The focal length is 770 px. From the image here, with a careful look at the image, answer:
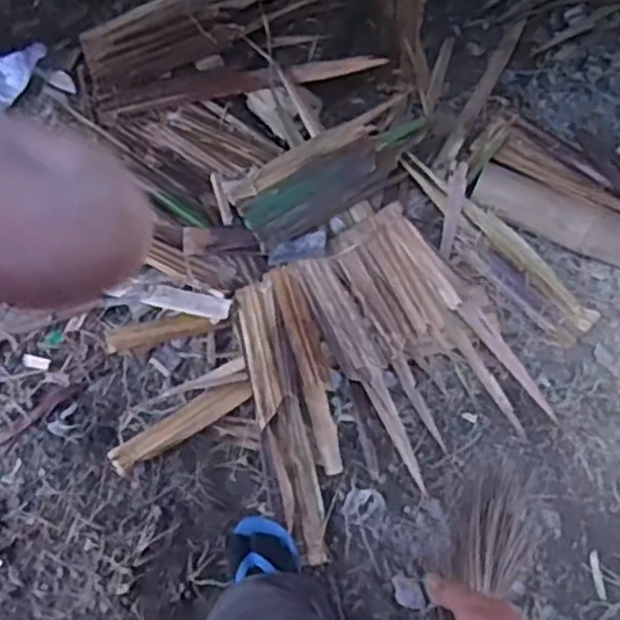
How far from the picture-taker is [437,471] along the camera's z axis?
1349 mm

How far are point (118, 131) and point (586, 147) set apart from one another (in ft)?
3.30

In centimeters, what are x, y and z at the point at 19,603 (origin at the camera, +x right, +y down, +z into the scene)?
(-45.8, 46.2, 121.7)

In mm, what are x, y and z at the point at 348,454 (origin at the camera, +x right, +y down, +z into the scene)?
(69, 259, 1375)

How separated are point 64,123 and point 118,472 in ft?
2.60

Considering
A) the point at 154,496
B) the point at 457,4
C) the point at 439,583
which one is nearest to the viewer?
the point at 439,583

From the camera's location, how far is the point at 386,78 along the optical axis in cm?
166.8

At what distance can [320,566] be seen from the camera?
1290 millimetres

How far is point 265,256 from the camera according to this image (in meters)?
1.45

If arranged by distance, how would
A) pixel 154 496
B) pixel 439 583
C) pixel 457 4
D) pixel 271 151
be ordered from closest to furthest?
pixel 439 583
pixel 154 496
pixel 271 151
pixel 457 4

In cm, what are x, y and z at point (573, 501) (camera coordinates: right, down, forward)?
(45.6, 33.1, 133.5)

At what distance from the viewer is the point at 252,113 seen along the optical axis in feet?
5.18

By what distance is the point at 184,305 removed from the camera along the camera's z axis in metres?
1.42

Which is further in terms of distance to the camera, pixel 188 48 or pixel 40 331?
pixel 188 48

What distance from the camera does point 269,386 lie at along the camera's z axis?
1309mm

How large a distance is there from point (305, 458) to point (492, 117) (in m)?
0.85

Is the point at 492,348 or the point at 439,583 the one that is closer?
the point at 439,583

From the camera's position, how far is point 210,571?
1275 mm

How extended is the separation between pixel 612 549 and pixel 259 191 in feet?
2.94

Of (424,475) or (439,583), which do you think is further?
(424,475)

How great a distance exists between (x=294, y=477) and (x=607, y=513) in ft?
1.78

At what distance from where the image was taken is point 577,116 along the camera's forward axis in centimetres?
168.0

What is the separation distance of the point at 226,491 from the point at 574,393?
653 millimetres
